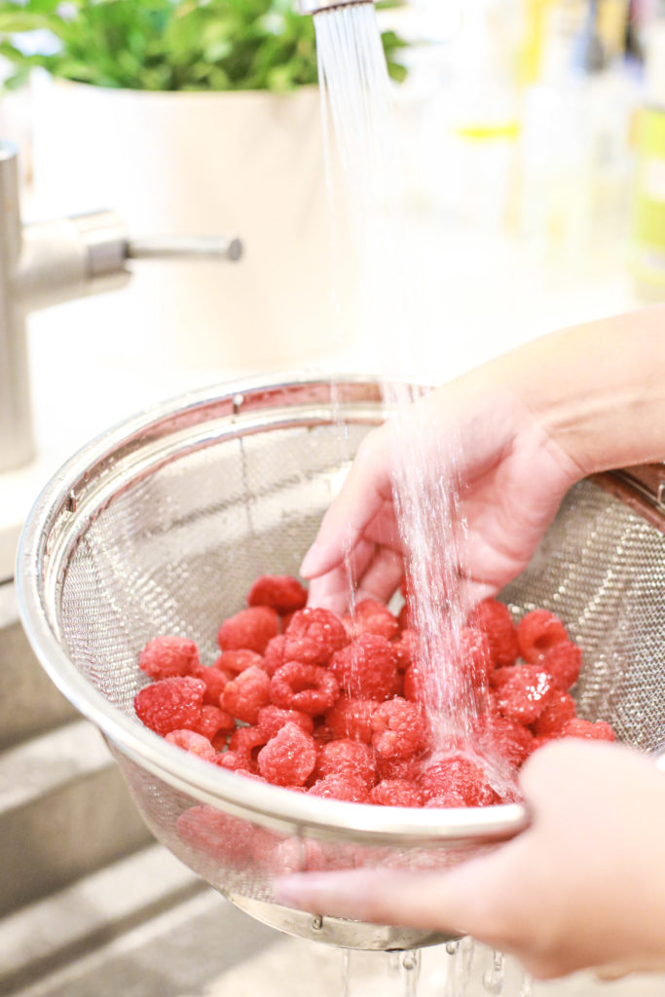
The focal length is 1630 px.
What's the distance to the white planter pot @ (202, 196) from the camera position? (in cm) 80.7 centimetres
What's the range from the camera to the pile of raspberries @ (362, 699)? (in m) 0.659 metres
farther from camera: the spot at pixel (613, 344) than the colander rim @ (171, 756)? yes
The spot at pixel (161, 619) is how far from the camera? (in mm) 688 millimetres
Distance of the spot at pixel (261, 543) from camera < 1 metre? yes
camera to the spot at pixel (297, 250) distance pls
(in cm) 83.5 centimetres
